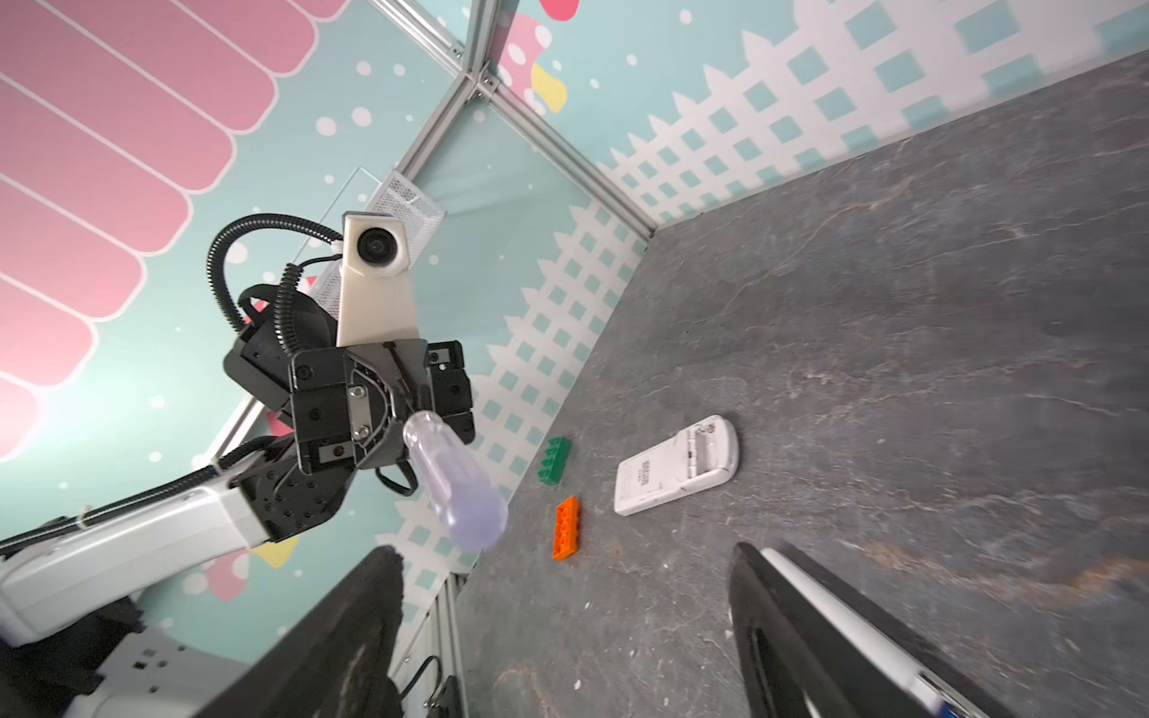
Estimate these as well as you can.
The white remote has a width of 0.056 m.
